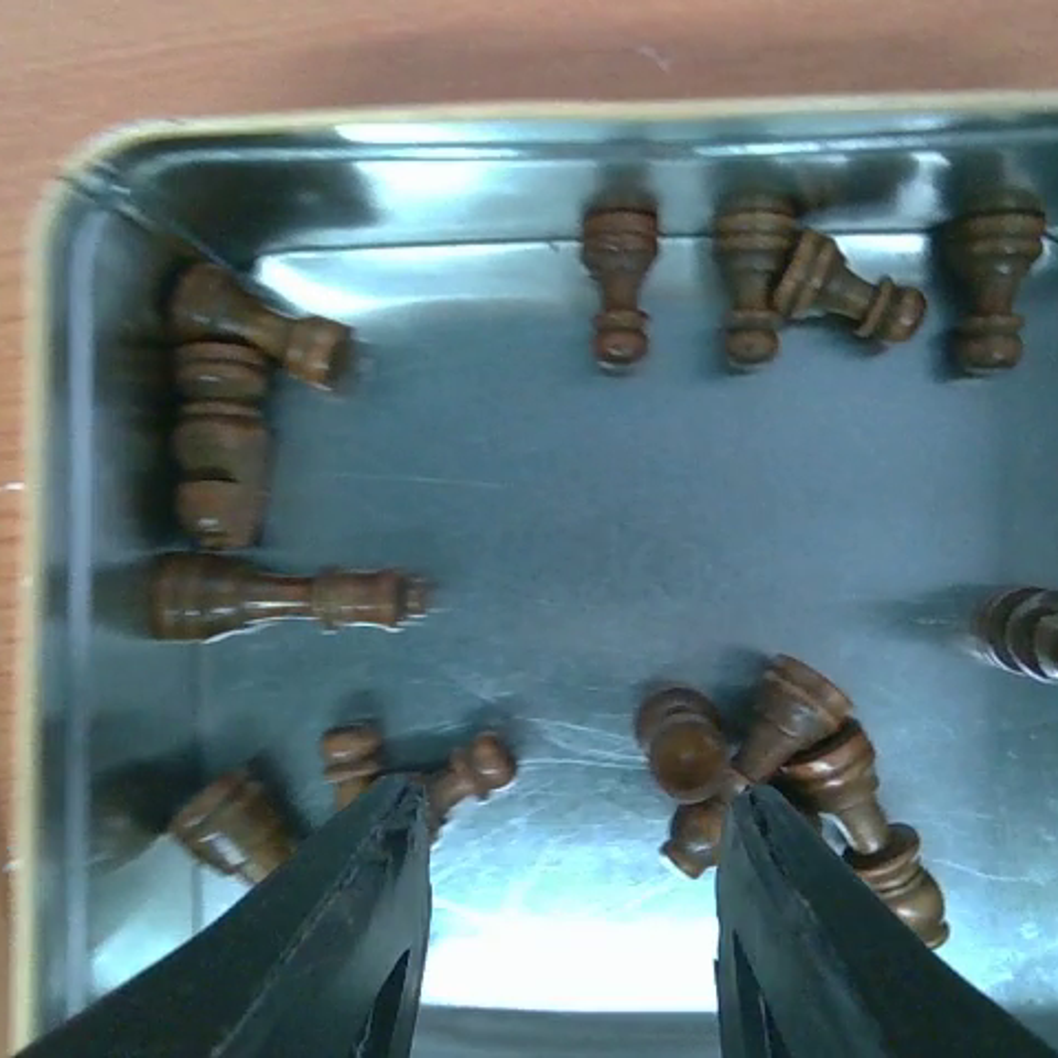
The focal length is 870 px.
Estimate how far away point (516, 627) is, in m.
0.17
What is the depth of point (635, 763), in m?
0.17
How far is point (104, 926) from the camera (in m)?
0.14
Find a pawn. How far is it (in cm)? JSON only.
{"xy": [818, 281], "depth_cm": 15.5}
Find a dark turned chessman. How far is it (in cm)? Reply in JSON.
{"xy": [206, 596], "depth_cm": 15.9}
